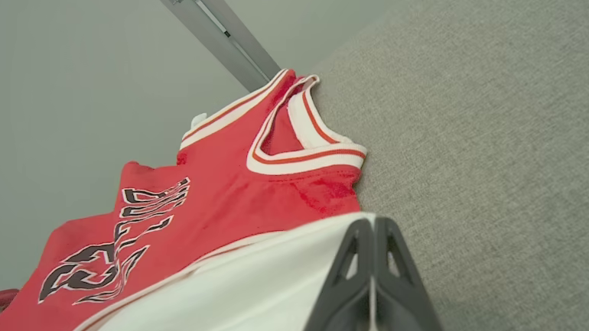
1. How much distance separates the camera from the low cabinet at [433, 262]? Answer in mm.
Not in this picture
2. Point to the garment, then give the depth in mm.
[123, 246], 273 millimeters
